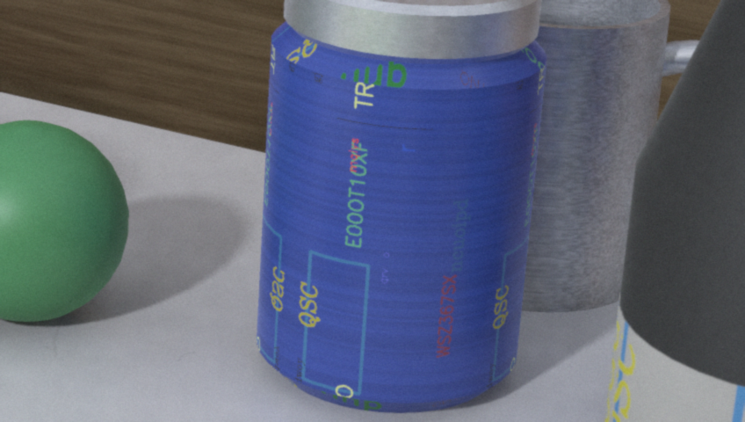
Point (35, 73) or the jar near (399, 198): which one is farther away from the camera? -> point (35, 73)
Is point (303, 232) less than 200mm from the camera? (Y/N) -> N
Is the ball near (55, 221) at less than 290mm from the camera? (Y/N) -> N
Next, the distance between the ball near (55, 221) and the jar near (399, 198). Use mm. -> about 99mm
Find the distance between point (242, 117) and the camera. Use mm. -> about 1121mm
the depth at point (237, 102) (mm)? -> about 1120mm
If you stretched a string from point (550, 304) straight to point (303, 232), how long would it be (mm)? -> about 112mm
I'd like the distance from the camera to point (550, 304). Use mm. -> about 614mm
